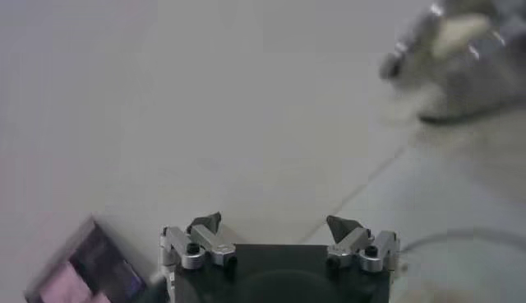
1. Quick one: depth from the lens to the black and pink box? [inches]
Roughly 28.8 in.
